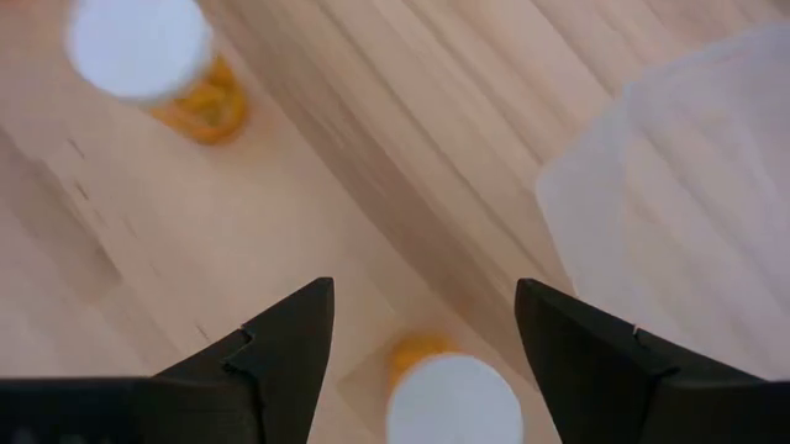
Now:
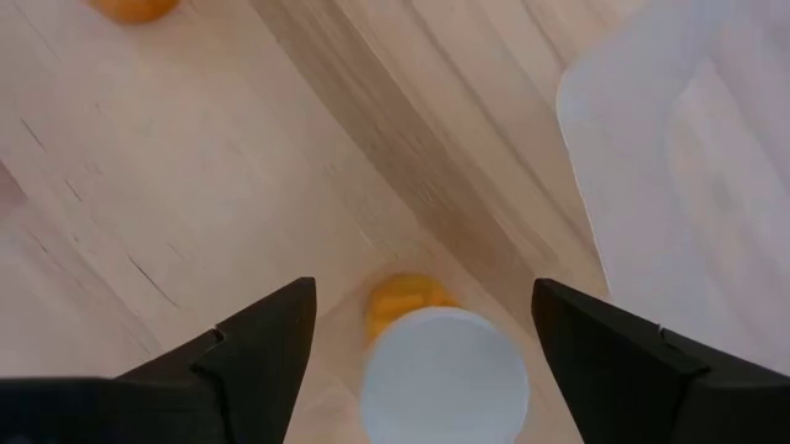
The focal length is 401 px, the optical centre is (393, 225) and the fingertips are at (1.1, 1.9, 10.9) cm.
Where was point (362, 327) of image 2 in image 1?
[384, 379]
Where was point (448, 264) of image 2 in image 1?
[453, 321]
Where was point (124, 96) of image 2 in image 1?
[199, 197]
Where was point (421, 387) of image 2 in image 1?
[433, 417]
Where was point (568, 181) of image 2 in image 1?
[549, 250]
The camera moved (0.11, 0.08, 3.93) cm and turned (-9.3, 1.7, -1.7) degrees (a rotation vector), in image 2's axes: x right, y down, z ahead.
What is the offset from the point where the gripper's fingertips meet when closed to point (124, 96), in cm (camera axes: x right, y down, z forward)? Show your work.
Match in image 1: (199, 197)
Lens distortion: small
Without the rotation = (199, 197) rotated by (9.3, -1.7, 1.7) degrees = (181, 123)
Shift in x = 181 - 124 = 57 px
Pixels from centre = 181 - 393 = -212 px
Depth = (focal length * move right - pixels from centre * move ahead) / shift = (401 * 0.11 - (-212) * 3.93) / 57 = (44.11 - (-833.16)) / 57 = 877.27 / 57 = 15.4 cm
Right of the camera ~ -10.5 cm
Down from the camera ~ -5.0 cm
From the fingertips = (right, down, depth) - fingertips = (-10.5, -5.0, 15.4) - (1.1, 1.9, 10.9) = (-11.6, -6.9, 4.5) cm
Is that point where the fingertips would close? no
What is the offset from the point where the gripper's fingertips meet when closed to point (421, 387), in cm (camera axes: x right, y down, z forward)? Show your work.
Match in image 1: (433, 417)
Lens distortion: small
Without the rotation = (433, 417) rotated by (9.3, -1.7, 1.7) degrees = (415, 343)
Shift in y = 343 - 387 = -44 px
Pixels from centre = 343 - 225 = 118 px
Depth = (focal length * move down - pixels from centre * move ahead) / shift = (401 * 0.08 - 118 * 3.93) / (-44) = (32.08 - 463.74) / (-44) = -431.66 / (-44) = 9.8 cm
Right of the camera = (x - centre x) * depth / focal length = (421 - 393) * 9.8 / 401 = 0.7 cm
Down from the camera = (y - centre y) * depth / focal length = (387 - 225) * 9.8 / 401 = 4.0 cm
From the fingertips = (right, down, depth) - fingertips = (0.7, 4.0, 9.8) - (1.1, 1.9, 10.9) = (-0.4, 2.1, -1.1) cm
Is that point where the fingertips would close? maybe
